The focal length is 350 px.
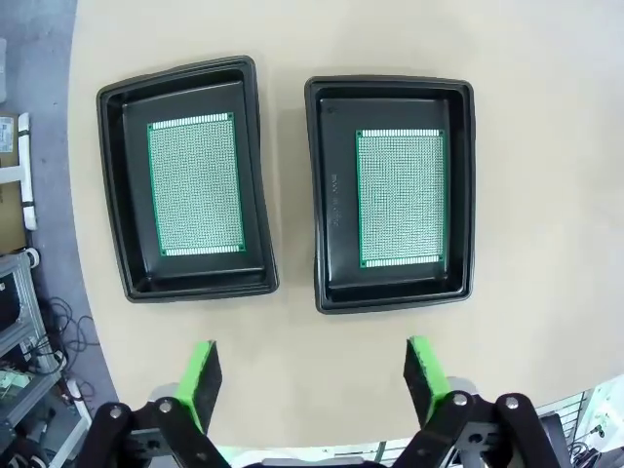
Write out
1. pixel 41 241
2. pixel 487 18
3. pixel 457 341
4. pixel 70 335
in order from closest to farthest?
pixel 487 18
pixel 457 341
pixel 41 241
pixel 70 335

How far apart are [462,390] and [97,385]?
5.791 feet

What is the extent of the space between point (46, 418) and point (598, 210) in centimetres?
233.1

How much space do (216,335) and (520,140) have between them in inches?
13.80

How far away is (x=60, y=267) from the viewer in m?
1.206

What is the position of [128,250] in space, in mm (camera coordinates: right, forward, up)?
(-160, 276, -10)

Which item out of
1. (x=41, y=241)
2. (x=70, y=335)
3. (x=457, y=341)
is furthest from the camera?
(x=70, y=335)

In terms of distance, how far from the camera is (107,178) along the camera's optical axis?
0.836 feet

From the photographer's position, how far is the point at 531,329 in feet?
1.100

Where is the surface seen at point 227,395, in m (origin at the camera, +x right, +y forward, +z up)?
(-0.090, 0.342, -0.167)

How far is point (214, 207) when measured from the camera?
11.53 inches

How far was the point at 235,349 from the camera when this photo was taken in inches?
12.95

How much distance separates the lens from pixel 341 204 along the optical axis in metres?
0.297

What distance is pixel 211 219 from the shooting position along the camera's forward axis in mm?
295

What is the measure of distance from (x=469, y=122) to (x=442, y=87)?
37 millimetres

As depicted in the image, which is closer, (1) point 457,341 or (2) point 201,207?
(2) point 201,207

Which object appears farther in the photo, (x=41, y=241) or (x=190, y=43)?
(x=41, y=241)

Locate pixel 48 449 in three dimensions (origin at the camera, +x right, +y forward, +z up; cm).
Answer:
(-142.2, 123.2, -113.8)

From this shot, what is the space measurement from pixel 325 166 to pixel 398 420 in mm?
290

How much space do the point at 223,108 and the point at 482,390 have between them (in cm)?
40.4

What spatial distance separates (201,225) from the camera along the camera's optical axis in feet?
0.972

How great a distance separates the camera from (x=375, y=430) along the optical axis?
1.175 ft
